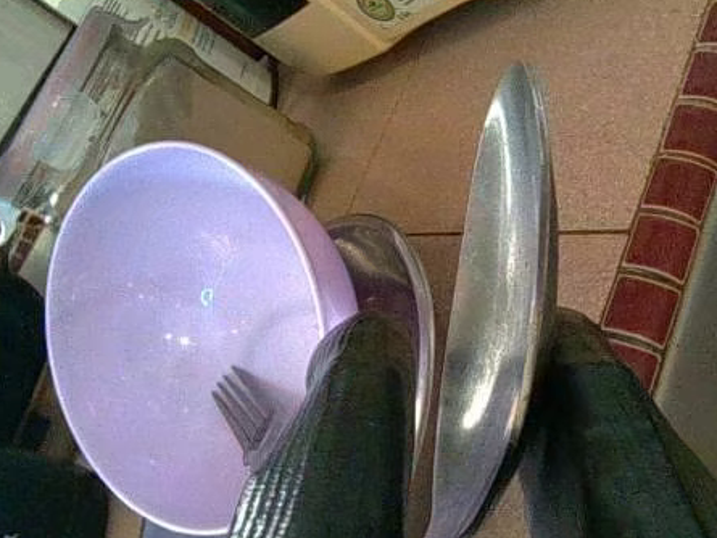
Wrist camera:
(1) What is the depth value of pixel [205, 182]?
Solution: 24.9 centimetres
(2) Of pixel [598, 169] and pixel [302, 29], which one is farther from the camera?
Solution: pixel [302, 29]
(3) Is pixel [698, 105] nearer to the point the photo was taken from than pixel [121, 313]? Reply YES or NO.
Solution: YES
(4) Pixel [451, 79] or pixel [21, 256]: which one is nearer the camera?
Solution: pixel [451, 79]
(5) Roughly how far is pixel [598, 169] from pixel [698, 105] in the actual scene?
Solution: 3.5 centimetres
(6) Tell me how far it is between pixel [451, 79] and pixel [21, 256].
Solution: 40.1 centimetres
